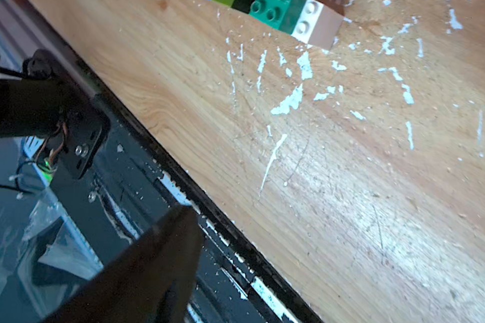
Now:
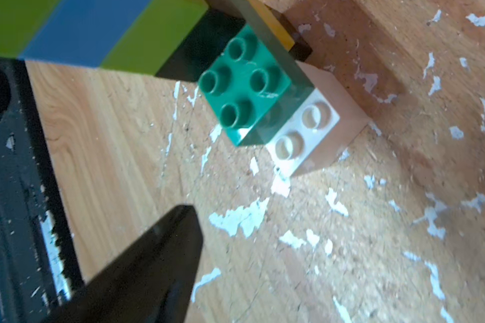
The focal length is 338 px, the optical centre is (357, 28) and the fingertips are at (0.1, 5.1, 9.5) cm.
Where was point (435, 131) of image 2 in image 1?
[377, 7]
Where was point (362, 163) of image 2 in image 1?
[346, 39]
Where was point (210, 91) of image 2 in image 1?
[256, 11]
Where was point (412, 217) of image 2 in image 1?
[377, 51]
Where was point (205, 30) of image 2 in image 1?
out of view
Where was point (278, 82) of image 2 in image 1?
out of view
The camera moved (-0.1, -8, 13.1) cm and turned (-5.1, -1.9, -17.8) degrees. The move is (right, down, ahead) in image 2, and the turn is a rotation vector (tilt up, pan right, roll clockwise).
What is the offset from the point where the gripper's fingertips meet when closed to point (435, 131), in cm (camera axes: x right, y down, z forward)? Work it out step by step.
In image 1: (377, 7)
Lens distortion: small
With the camera's turn undone = (377, 7) rotated by (5.1, 1.9, 17.8) degrees = (399, -14)
Shift in y = -14 − 131 = -145 px
Pixels from centre = -14 − 28 = -42 px
Depth = (focal length × move down − pixels from centre × move ahead) ÷ shift = (338 × (-8) − (-42) × 13.1) ÷ (-145) = (-2704 − (-550.2)) ÷ (-145) = -2153.8 ÷ (-145) = 14.9 cm
Right of the camera ≈ 3.4 cm
Down from the camera ≈ 4.2 cm
Offset = (right, down, depth) − fingertips = (3.4, 4.2, 14.9) − (0.1, 5.1, 9.5) = (3.3, -0.9, 5.4) cm
Between the fingers? no
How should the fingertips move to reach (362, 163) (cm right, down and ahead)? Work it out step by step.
In image 1: (346, 39)
Lens distortion: small
With the camera's turn undone = (346, 39) rotated by (5.1, 1.9, 17.8) degrees = (359, 7)
Shift in y = 7 − 163 = -156 px
Pixels from centre = 7 − 28 = -21 px
Depth = (focal length × move down − pixels from centre × move ahead) ÷ shift = (338 × (-8) − (-21) × 13.1) ÷ (-156) = (-2704 − (-275.1)) ÷ (-156) = -2428.9 ÷ (-156) = 15.6 cm
Right of the camera ≈ 0.2 cm
Down from the camera ≈ 5.7 cm
Offset = (right, down, depth) − fingertips = (0.2, 5.7, 15.6) − (0.1, 5.1, 9.5) = (0.1, 0.6, 6.1) cm
Between the fingers? no
